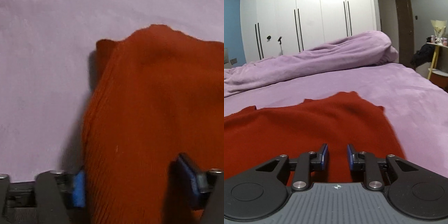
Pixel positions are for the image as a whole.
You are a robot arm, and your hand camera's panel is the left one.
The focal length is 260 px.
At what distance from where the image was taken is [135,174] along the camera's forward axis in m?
0.13

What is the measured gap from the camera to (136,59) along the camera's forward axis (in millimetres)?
191

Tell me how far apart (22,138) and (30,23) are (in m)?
0.12

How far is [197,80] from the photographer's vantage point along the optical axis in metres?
0.19

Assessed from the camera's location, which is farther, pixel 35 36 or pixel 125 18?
pixel 125 18

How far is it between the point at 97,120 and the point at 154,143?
37mm

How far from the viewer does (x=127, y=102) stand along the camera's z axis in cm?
16.2

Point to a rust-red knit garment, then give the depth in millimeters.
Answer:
(203, 105), 185 millimeters

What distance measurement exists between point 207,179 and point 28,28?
0.648 feet

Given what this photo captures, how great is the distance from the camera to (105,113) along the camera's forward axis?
0.15m

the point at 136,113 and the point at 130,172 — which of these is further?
the point at 136,113

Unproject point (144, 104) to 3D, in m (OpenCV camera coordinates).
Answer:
(0.021, -0.005, 0.169)

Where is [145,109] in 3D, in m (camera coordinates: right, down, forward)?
(0.022, -0.002, 0.167)

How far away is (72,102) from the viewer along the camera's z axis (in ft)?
0.62

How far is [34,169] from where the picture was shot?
14.8cm

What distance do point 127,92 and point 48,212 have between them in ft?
0.35

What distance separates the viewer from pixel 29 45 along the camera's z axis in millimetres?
209

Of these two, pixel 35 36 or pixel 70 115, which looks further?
pixel 35 36
